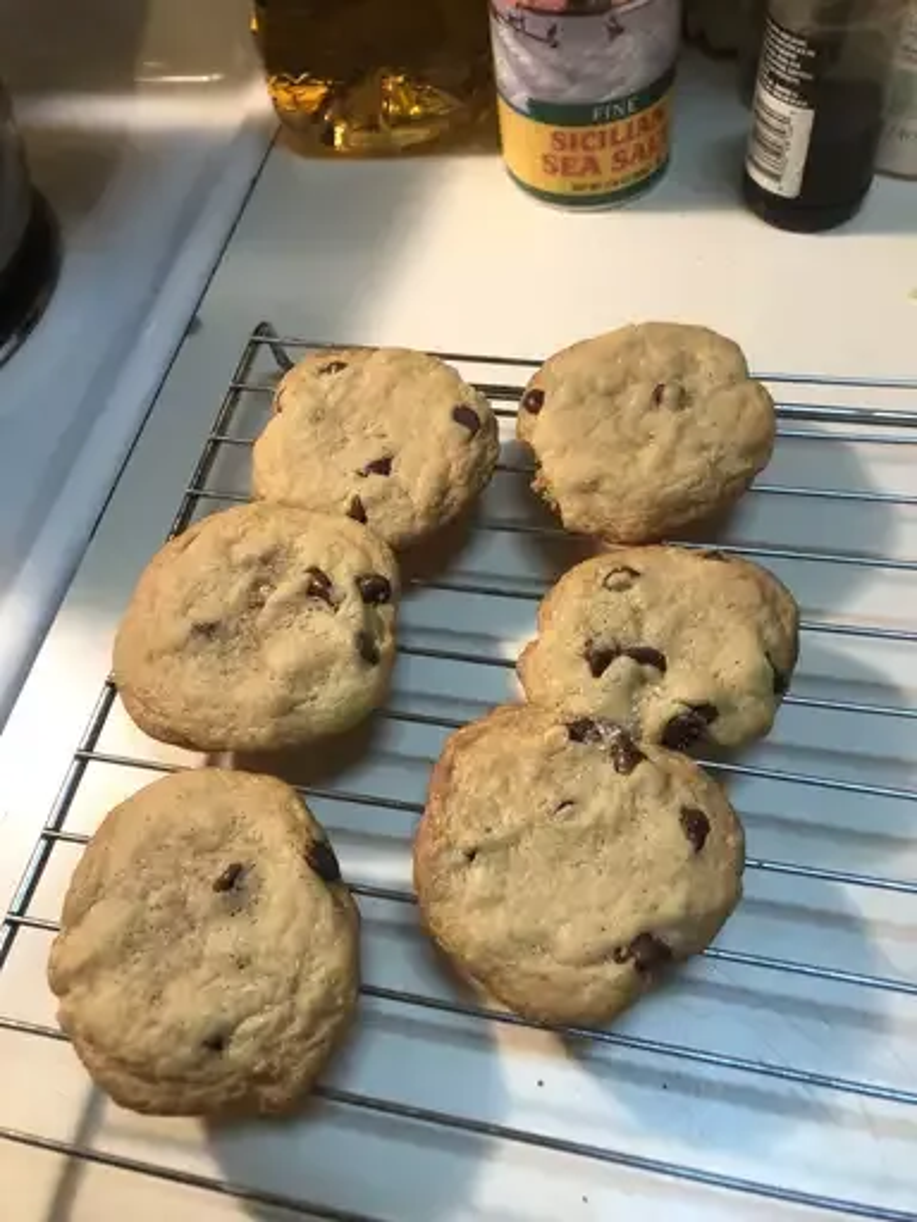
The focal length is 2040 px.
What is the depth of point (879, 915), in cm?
51.8
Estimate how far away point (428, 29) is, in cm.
66.2
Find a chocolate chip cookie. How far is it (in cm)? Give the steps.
Location: (206, 948)
Edges: (189, 1113), (225, 772)
Size in pixels = √((225 − 189)² + (1113 − 772)²) = 343 px
Real size ≈ 8.3 cm
Depth = focal length × real size / size in pixels = 2040 × 8.3 / 343 = 49.4 cm
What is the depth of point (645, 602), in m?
0.533
